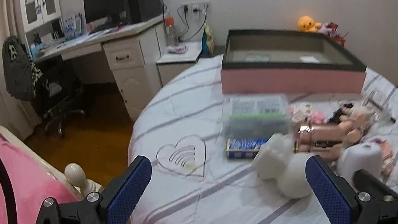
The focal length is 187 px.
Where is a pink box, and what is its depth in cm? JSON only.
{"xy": [291, 82], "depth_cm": 29.8}
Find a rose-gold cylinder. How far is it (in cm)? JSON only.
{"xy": [319, 136], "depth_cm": 17.4}
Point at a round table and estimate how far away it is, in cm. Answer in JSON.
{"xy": [231, 222], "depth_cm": 14.1}
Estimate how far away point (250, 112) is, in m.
0.224
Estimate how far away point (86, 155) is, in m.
1.050
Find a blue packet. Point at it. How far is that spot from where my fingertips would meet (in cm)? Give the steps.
Where the fingertips would meet: at (226, 152), depth ≈ 13.1 cm
Blue packet: at (246, 148), depth ≈ 20.1 cm
Ahead = object depth − fingertip depth = 20.1 − 13.1 = 7.0 cm
Right of the fingertips ≈ 2.2 cm
Down from the fingertips ≈ 1.4 cm
Total distance = √(ahead² + right² + down²) = √(7.0² + 2.2² + 1.4²) = 7.5 cm
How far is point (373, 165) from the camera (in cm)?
12.9
